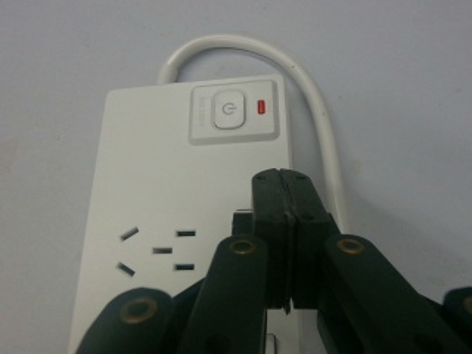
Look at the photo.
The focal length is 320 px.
Input: What does the switch at pixel x=227, y=99 measure across?
Output: 0.5in.
Input: Tell me the distance from the camera to the switch at pixel x=227, y=99.
Output: 5.5in.
Input: What's the distance to the small red light from the camera position?
Output: 5.3in.
Input: Depth to the white power strip, please.
Output: 5.3in.
